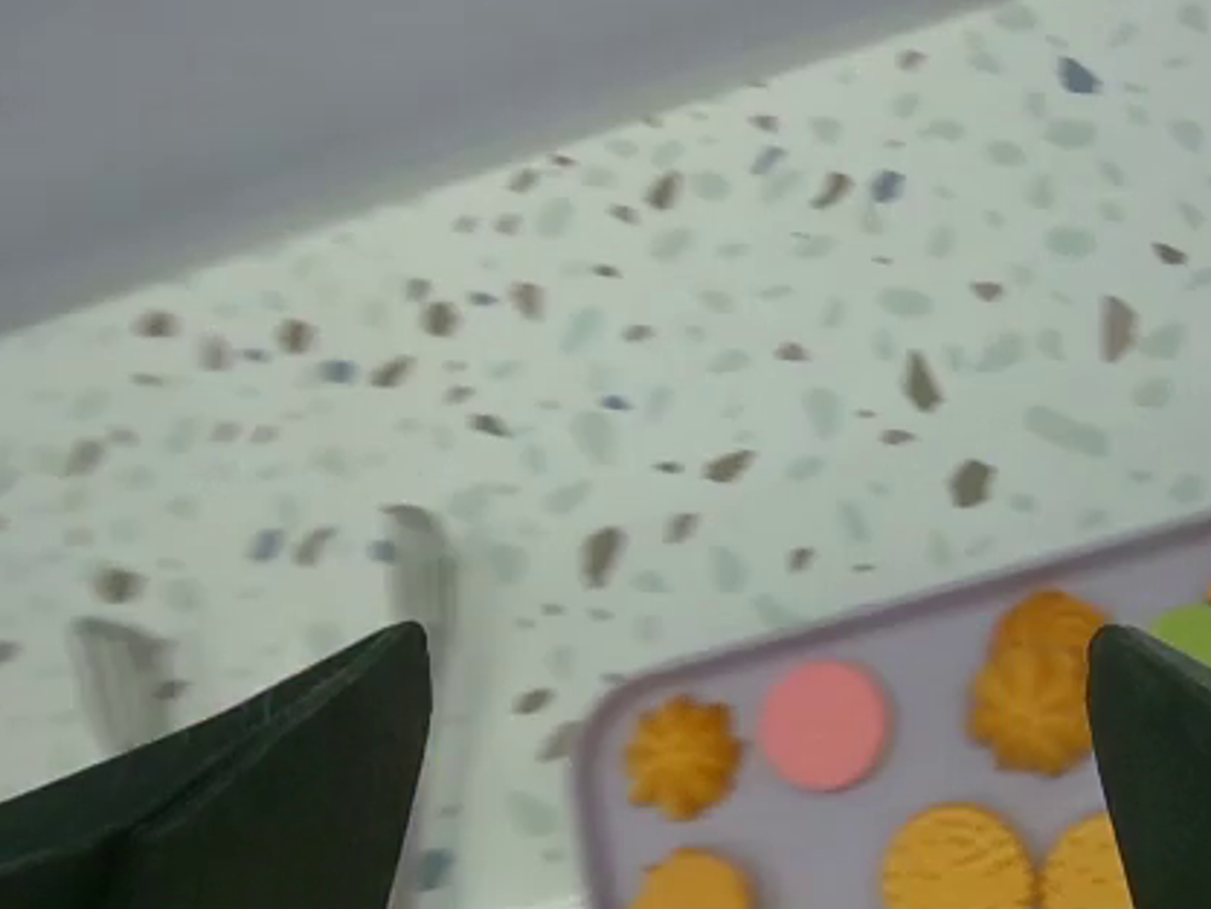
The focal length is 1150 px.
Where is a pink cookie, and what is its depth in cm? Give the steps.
Pixel: (823, 730)
Edge pixels: (759, 727), (887, 727)
Size in pixels = 887 - 759 = 128 px
Actual size ~ 4.3 cm
Distance from the camera = focal length * actual size / size in pixels = 1150 * 4.3 / 128 = 38.6 cm
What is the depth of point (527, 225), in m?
0.498
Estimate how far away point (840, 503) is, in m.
0.421
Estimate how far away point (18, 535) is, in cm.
50.2
